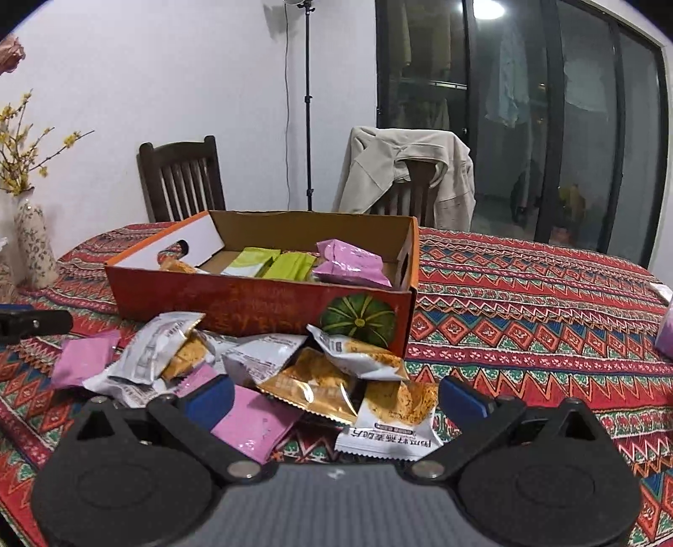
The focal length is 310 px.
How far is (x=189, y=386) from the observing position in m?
0.19

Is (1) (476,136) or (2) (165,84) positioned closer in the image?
(2) (165,84)

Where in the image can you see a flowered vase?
(33,243)

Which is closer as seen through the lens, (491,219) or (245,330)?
(245,330)

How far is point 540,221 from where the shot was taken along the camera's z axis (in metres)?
1.73

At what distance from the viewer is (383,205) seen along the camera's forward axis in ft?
4.06

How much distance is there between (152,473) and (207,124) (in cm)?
129.9

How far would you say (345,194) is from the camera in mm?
1204

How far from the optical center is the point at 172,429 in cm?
6.7

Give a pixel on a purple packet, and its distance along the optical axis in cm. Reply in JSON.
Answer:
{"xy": [348, 262], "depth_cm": 29.9}

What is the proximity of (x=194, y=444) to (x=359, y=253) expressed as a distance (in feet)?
0.94

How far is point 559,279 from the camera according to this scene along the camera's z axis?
0.40 meters

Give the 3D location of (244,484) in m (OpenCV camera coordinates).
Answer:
(-0.018, 0.035, 0.052)

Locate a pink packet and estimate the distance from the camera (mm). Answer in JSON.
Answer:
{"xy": [253, 423], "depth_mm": 177}

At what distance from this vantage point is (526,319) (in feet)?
1.01

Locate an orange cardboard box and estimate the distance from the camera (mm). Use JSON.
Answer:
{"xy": [235, 301], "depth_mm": 256}

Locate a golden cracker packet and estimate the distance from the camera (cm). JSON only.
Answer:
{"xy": [316, 386], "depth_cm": 19.1}

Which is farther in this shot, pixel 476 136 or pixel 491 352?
pixel 476 136

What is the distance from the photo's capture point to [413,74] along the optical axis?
156.0cm

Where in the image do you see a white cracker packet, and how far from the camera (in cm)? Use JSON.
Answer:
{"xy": [390, 421], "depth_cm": 18.6}

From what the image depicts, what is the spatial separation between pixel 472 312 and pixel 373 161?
99.7 cm

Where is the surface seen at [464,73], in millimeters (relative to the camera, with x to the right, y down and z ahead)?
(806, -1459, 1462)

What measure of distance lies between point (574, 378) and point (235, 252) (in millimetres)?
491
